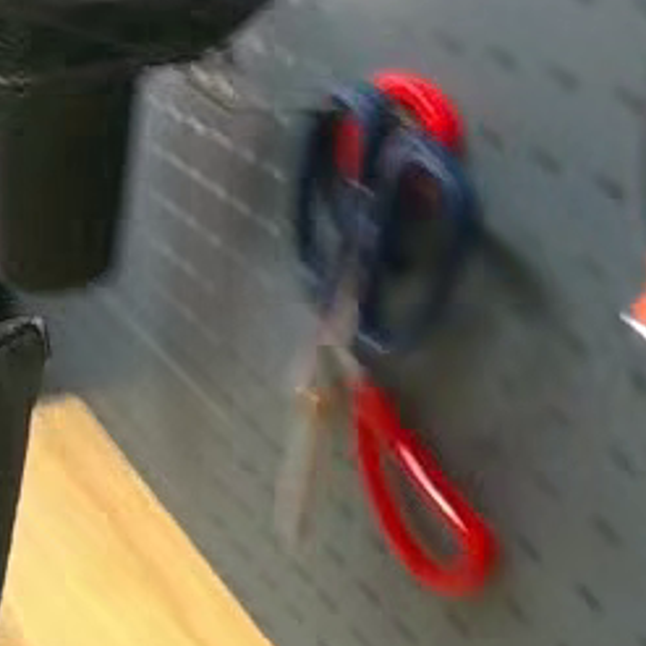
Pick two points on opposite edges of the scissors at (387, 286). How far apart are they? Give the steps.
Physical size ≈ 16.3 cm
Endpoints: (387, 77), (387, 537)
Apparent size = 537 - 77 = 460 px
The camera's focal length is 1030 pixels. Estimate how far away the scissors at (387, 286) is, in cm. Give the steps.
Distance from the camera = focal length · physical size / apparent size = 1030 · 16.3 / 460 = 36.5 cm
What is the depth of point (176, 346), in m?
0.527
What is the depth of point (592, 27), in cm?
26.5
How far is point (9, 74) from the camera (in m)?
0.264
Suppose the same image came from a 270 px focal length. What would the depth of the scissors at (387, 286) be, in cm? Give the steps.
Distance from the camera = focal length · physical size / apparent size = 270 · 16.3 / 460 = 9.6 cm
